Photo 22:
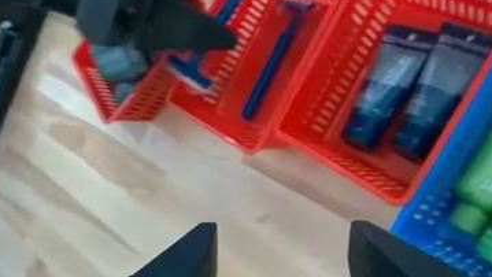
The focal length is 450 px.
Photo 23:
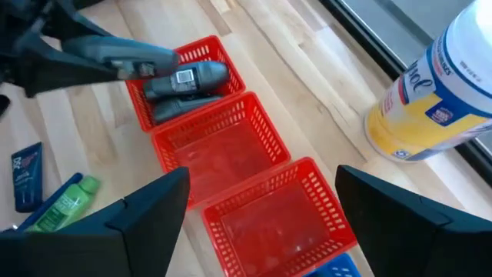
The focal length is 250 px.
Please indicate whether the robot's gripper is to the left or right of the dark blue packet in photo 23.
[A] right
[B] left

A

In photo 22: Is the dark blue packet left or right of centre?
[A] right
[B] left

A

